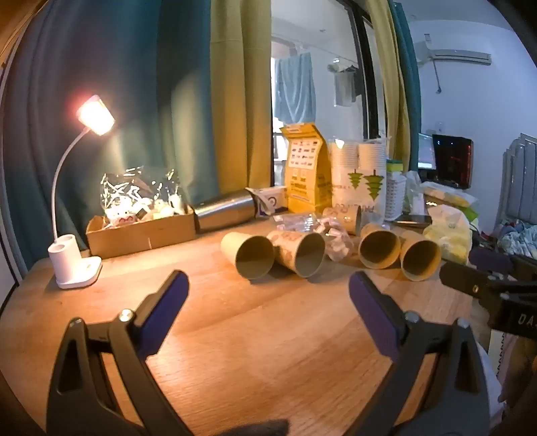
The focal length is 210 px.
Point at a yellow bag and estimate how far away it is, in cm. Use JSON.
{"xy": [307, 168], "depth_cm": 52.9}
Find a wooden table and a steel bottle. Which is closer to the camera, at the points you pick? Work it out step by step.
Wooden table: at (262, 335), depth ≈ 20.2 cm
Steel bottle: at (225, 210), depth ≈ 50.2 cm
Compare the depths: 20.2 < 50.2
Answer: wooden table
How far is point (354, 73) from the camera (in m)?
1.552
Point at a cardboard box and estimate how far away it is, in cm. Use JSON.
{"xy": [141, 231], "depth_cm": 37.9}
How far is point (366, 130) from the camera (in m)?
1.110
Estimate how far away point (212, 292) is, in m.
0.277
